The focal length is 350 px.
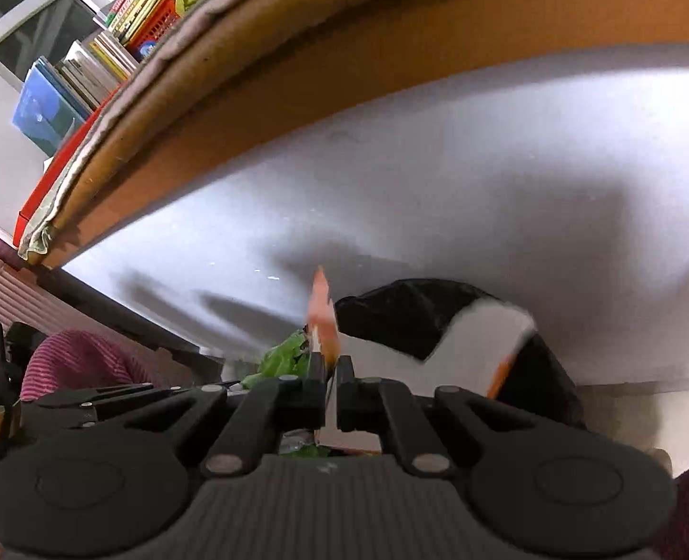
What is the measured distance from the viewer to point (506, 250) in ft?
0.803

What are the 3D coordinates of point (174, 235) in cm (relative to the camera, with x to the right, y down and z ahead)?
(-18.2, -4.8, 35.0)

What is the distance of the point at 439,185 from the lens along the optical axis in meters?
0.208

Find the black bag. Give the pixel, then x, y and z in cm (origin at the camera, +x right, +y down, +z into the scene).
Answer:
(408, 316), at (6.1, 3.5, 33.3)

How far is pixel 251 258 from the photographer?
357 millimetres

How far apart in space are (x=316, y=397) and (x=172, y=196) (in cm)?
25.5

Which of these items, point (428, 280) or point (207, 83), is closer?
point (207, 83)

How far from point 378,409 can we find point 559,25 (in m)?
0.135

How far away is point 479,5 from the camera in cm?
8.3

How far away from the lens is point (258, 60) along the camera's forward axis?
4.70 inches

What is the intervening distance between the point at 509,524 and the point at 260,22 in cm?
14.7

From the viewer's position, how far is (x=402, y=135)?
7.14 inches

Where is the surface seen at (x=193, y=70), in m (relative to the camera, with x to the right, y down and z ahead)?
(-0.061, -0.087, 0.119)

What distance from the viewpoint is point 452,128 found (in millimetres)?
168

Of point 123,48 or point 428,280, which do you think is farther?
point 123,48

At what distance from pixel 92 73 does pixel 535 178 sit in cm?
88.6

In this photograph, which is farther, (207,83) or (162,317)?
(162,317)

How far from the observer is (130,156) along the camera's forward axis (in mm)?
186
